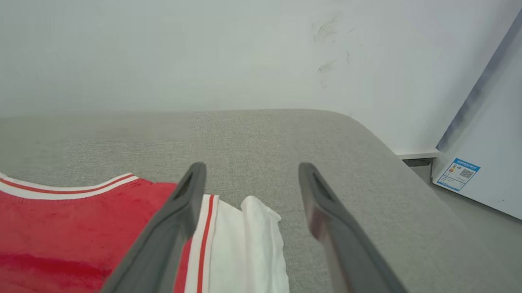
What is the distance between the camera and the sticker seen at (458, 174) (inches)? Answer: 28.8 inches.
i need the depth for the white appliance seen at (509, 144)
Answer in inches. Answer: 24.2 inches.
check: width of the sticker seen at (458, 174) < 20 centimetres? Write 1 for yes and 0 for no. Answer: 1
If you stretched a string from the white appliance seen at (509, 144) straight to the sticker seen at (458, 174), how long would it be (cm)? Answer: 15.6 centimetres.
